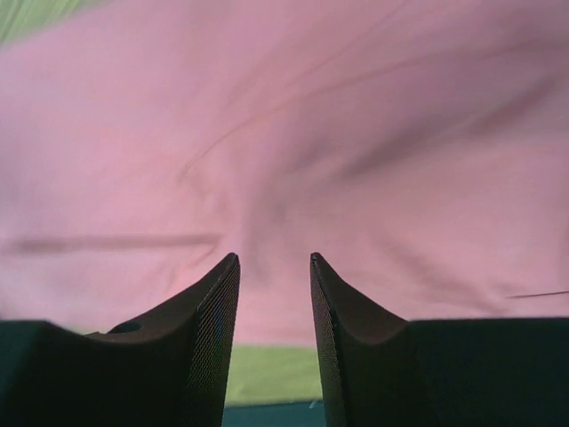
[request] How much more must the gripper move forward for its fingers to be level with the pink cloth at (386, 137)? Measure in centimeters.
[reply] 6.5
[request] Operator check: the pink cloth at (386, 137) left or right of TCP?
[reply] right
